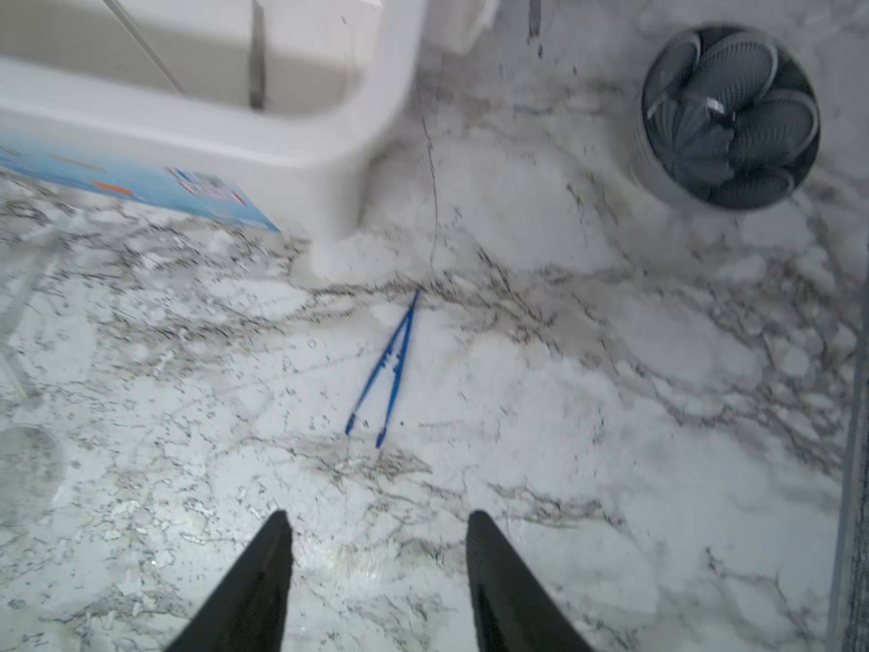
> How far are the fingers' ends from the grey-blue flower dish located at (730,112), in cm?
Around 36cm to the grey-blue flower dish located at (730,112).
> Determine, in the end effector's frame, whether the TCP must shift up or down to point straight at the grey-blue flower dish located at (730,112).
In the tool frame, pointing straight at the grey-blue flower dish located at (730,112) requires the gripper to move up.
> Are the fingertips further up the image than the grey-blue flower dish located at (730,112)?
No.
